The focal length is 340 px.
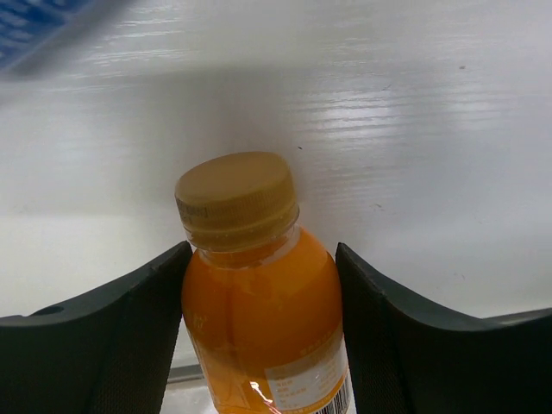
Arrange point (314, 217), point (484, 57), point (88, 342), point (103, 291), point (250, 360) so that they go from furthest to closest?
point (314, 217)
point (484, 57)
point (250, 360)
point (103, 291)
point (88, 342)

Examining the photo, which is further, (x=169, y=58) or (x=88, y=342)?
(x=169, y=58)

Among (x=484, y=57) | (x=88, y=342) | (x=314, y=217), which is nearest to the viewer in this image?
(x=88, y=342)

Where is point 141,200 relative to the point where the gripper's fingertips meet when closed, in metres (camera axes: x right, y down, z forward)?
(-0.055, -0.021, 0.003)

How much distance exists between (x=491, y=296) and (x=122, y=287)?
25.1 cm

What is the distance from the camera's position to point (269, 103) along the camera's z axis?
0.134m

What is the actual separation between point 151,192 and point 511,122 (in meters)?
0.168

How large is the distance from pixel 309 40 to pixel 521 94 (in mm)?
99

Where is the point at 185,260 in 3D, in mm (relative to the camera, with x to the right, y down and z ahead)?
(-36, 20, 136)

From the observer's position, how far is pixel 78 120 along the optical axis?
12.7 cm

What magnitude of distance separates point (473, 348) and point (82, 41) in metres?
0.136

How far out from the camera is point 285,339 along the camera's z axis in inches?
4.33

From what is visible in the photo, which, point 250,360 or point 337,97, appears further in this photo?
point 337,97

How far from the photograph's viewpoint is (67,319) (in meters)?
0.065

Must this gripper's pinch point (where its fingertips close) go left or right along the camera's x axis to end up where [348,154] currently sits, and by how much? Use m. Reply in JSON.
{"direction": "right", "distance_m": 0.039}

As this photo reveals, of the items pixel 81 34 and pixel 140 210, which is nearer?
pixel 81 34

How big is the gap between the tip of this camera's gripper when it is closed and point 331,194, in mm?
44

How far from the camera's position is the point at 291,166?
0.152m

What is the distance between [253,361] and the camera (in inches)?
4.42

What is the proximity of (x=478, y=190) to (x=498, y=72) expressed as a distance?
2.44 inches

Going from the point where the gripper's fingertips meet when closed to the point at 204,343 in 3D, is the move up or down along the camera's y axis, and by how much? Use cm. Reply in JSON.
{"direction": "down", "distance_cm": 3.0}

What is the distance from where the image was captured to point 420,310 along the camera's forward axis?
0.077 meters

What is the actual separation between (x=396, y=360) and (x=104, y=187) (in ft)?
0.429

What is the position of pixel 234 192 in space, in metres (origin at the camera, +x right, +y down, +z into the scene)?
(-0.013, -0.005, 0.105)

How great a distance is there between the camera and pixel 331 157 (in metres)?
0.153

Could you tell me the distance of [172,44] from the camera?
0.116 metres

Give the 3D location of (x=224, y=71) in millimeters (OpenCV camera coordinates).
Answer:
(-19, -51, 124)
